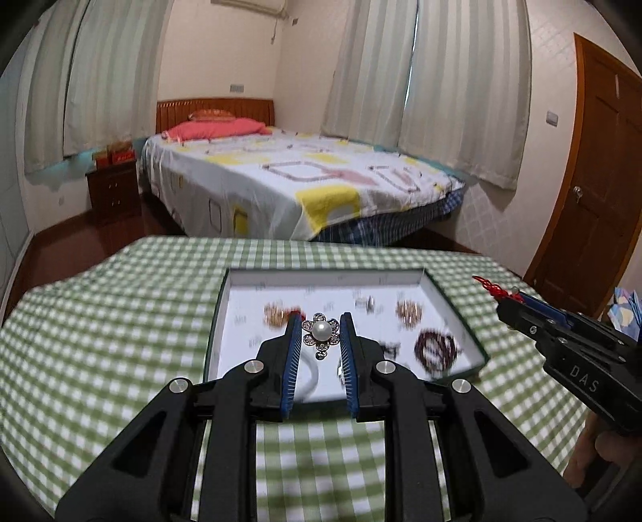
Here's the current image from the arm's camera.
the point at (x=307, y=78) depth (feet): 6.8
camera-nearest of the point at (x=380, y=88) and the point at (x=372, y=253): point at (x=372, y=253)
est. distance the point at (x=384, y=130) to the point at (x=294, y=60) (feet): 4.9
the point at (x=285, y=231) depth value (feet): 1.9
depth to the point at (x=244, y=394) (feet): 0.2
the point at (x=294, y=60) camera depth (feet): 6.8
